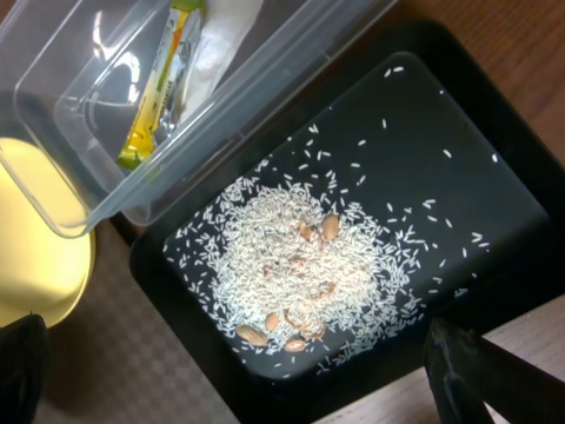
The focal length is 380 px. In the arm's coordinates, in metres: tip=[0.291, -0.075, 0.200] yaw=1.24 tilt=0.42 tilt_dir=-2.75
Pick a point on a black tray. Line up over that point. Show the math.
Black tray: at (550, 231)
Going straight down, the gripper lands at: (310, 226)
Offset right in the image ≈ 0.155 m
Offset up in the image ≈ 0.004 m
Image right, in the arm's axes = (cos(yaw), sin(yaw)) = (cos(1.24), sin(1.24)) = (0.325, 0.946)
Image up, in the arm's axes = (-sin(yaw), cos(yaw)) = (-0.946, 0.325)
Move = offset right × image right + offset up × image up = 0.155 × (0.325, 0.946) + 0.004 × (-0.946, 0.325) = (0.047, 0.148) m
Target = tip + move = (0.291, -0.075) + (0.047, 0.148) = (0.338, 0.073) m
Distance to move = √(0.047² + 0.148²) = 0.155 m
Lined up to begin with (within 0.02 m)? 0.155 ≥ 0.02, so no
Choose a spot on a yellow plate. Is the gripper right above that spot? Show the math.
Yellow plate: at (17, 269)
Going straight down, the gripper lands at: (310, 226)
Offset right in the image ≈ -0.288 m
Offset up in the image ≈ -0.058 m
Image right, in the arm's axes = (cos(yaw), sin(yaw)) = (cos(1.24), sin(1.24)) = (0.325, 0.946)
Image up, in the arm's axes = (-sin(yaw), cos(yaw)) = (-0.946, 0.325)
Move = offset right × image right + offset up × image up = -0.288 × (0.325, 0.946) + (-0.058) × (-0.946, 0.325) = (-0.039, -0.291) m
Target = tip + move = (0.291, -0.075) + (-0.039, -0.291) = (0.252, -0.366) m
Distance to move = √((-0.039)² + (-0.291)²) = 0.294 m
Lined up (within 0.02 m)? 0.294 ≥ 0.02, so no
